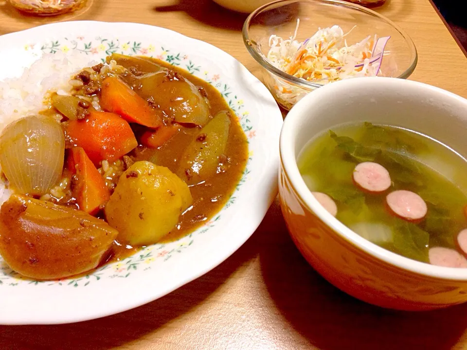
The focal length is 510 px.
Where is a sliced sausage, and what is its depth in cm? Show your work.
Position in the image: (406, 204)
Opposite edges: (386, 196), (426, 213)
Apparent size = √((426 − 386)² + (213 − 196)²) = 43 px
True size ≈ 2.1 cm
Distance from the camera = focal length × true size ÷ apparent size = 510 × 2.1 ÷ 43 = 24.9 cm
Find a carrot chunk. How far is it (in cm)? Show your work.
Position in the image: (101, 136)
Opposite edges: (64, 130), (136, 143)
Apparent size = √((136 − 64)² + (143 − 130)²) = 73 px
True size ≈ 4.4 cm
Distance from the camera = focal length × true size ÷ apparent size = 510 × 4.4 ÷ 73 = 30.7 cm
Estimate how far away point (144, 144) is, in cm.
31.9
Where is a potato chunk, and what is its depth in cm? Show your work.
Position in the image: (147, 203)
Opposite edges: (117, 238), (173, 173)
Apparent size = √((173 − 117)² + (238 − 173)²) = 86 px
True size ≈ 4.5 cm
Distance from the camera = focal length × true size ÷ apparent size = 510 × 4.5 ÷ 86 = 26.7 cm
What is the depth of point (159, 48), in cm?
37.9
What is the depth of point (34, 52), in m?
0.36
